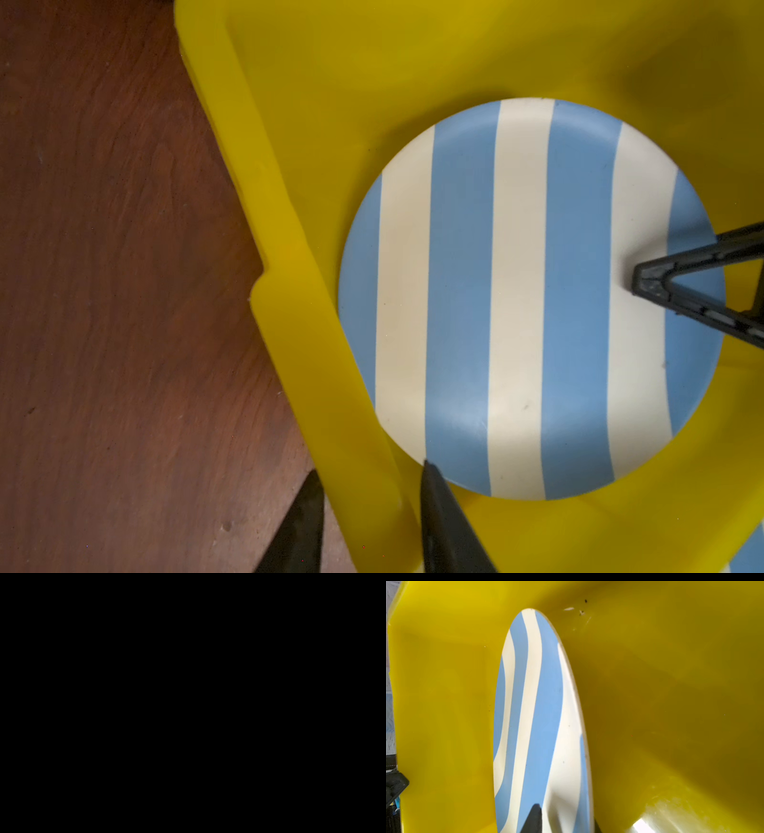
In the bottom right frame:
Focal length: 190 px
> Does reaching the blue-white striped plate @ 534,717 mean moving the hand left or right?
left
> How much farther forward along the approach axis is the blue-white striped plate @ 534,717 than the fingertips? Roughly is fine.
about 4 cm
